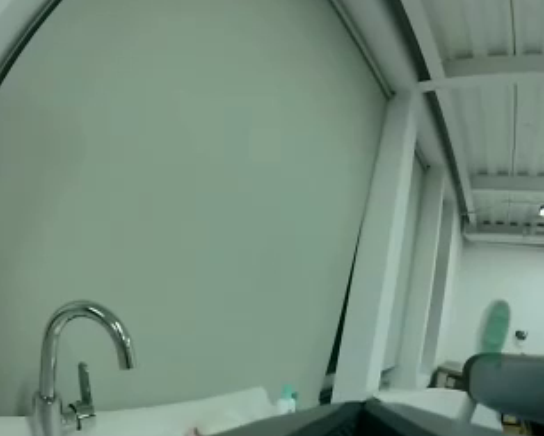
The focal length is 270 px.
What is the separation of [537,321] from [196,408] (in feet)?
15.342

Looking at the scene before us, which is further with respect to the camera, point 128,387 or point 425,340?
point 425,340

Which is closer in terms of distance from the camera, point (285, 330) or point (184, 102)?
point (184, 102)

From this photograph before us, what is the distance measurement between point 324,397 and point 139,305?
1.265 metres

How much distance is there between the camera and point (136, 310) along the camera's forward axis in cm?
66.3

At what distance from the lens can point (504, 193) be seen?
2461 mm

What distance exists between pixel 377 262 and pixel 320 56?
1.092 metres

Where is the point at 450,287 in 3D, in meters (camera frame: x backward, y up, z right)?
(-2.768, -0.827, 2.210)

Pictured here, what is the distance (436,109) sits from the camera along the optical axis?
205.8 centimetres

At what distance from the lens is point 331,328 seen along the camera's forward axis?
1.313 meters

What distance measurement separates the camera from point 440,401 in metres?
1.328

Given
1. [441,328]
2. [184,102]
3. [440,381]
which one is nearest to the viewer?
[184,102]

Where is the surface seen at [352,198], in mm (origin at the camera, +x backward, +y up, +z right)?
(-1449, 118, 435)

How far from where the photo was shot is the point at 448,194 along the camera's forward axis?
279.4 cm

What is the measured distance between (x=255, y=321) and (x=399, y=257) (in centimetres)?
98.4

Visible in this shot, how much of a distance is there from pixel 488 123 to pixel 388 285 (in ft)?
6.429

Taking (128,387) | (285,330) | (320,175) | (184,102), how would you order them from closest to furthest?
(128,387)
(184,102)
(285,330)
(320,175)

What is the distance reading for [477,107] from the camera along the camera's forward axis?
187.6 cm

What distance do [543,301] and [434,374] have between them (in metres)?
2.406

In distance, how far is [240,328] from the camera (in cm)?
90.4

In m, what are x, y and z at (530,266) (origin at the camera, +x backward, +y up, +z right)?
(-2.866, -0.591, 3.986)

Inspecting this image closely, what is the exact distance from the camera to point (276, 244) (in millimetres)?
1039

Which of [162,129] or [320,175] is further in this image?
[320,175]
